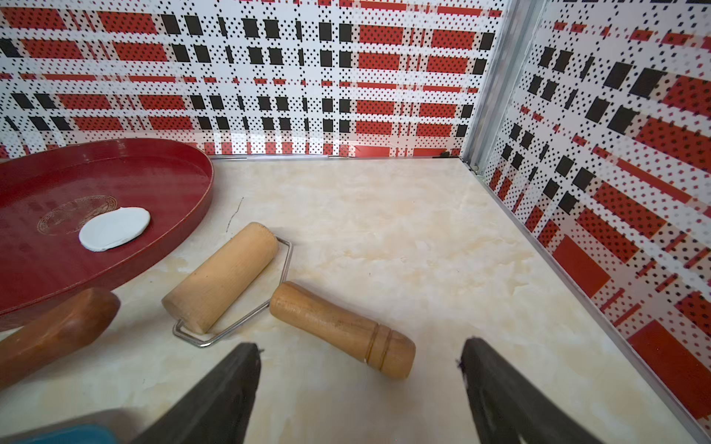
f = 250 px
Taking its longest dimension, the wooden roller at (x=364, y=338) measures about 115mm.
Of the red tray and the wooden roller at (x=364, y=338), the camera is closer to the wooden roller.
